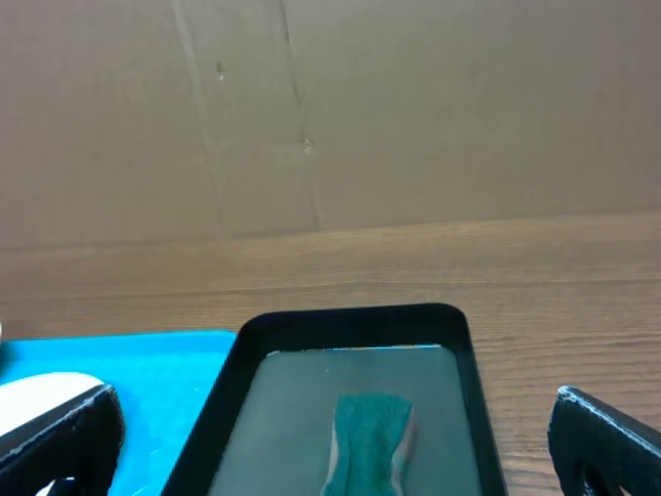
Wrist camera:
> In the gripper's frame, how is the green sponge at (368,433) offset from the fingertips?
21 mm right, 151 mm down, 134 mm forward.
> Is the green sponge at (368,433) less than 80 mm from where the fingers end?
No.
